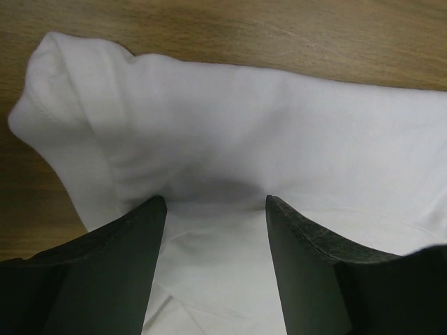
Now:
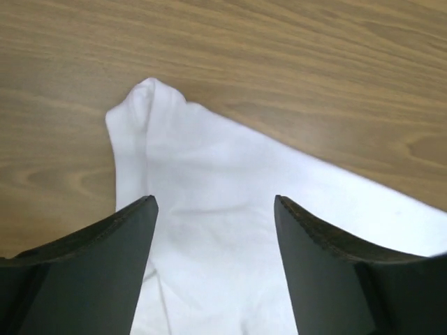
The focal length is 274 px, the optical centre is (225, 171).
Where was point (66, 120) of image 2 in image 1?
out of view
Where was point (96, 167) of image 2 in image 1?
out of view
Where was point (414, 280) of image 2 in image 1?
on the gripper
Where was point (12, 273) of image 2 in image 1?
on the gripper
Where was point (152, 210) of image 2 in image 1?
on the gripper
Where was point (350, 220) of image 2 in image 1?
out of view
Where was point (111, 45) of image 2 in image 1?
out of view
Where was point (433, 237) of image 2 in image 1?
out of view
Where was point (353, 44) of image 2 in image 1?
out of view
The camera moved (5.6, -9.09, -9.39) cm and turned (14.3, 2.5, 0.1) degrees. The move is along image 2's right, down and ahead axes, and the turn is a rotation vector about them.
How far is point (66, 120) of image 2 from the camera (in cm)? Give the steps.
Same point in image 1: out of view, so can't triangulate
Estimated depth ≈ 19.5 cm
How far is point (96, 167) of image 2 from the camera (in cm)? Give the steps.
Same point in image 1: out of view, so can't triangulate
Estimated depth ≈ 20.6 cm
